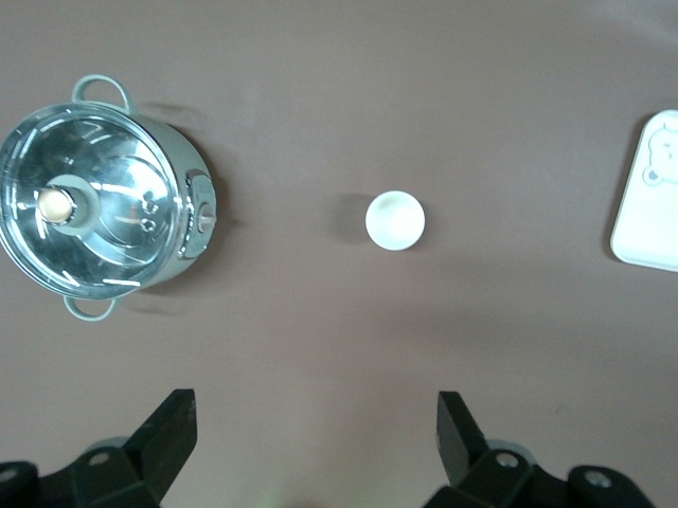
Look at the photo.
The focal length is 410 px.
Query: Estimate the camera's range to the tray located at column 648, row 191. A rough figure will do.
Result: roughly 60 cm
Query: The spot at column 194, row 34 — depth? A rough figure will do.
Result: roughly 59 cm
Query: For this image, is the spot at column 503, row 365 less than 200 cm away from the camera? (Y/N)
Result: Y
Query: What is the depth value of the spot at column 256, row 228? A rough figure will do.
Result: roughly 63 cm
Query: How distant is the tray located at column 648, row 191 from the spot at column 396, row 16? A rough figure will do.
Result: roughly 45 cm
